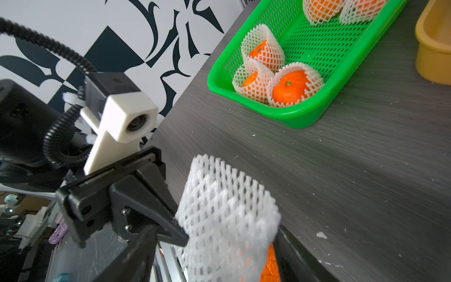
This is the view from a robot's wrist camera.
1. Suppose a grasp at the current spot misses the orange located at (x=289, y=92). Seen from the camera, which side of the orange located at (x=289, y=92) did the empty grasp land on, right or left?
Left.
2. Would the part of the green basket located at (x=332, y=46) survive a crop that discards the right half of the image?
No.
